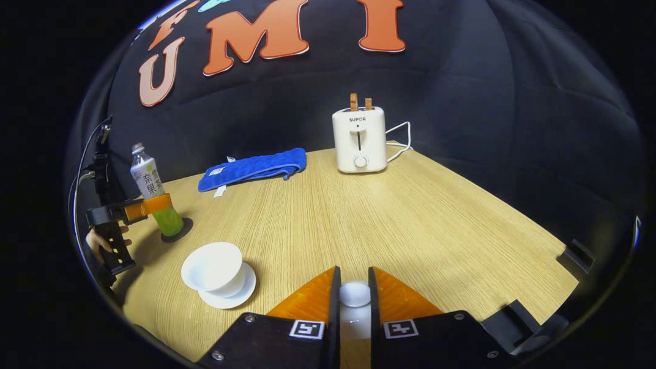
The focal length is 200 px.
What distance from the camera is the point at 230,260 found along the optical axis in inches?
7.26

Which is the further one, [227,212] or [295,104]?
[295,104]

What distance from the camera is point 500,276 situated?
131mm

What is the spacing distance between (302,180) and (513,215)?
1.623ft

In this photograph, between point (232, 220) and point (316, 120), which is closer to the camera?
point (232, 220)

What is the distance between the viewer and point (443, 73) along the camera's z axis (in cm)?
58.4

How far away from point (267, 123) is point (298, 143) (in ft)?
0.500

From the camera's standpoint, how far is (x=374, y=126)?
17.97 inches

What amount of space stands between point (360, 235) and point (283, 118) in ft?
1.917

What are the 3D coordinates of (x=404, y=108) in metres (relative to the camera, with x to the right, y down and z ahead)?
(0.312, -0.362, 0.716)

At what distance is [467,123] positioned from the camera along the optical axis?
59.7cm

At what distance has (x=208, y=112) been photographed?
1.958 feet

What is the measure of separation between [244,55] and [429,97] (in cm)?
77.0

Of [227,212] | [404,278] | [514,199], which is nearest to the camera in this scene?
[404,278]

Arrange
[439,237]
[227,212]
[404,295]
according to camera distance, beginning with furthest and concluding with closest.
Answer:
[227,212] > [439,237] > [404,295]

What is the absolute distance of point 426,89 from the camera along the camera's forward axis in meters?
0.663

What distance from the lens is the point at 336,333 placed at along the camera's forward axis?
2.58 inches

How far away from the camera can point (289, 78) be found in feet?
1.950

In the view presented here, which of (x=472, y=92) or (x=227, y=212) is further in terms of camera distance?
(x=472, y=92)

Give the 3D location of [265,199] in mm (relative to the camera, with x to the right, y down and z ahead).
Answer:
(-145, 40, 438)

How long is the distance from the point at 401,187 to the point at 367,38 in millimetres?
640

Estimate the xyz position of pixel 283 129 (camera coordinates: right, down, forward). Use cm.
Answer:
(-17.1, -23.4, 70.1)

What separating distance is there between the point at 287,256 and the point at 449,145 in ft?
2.559
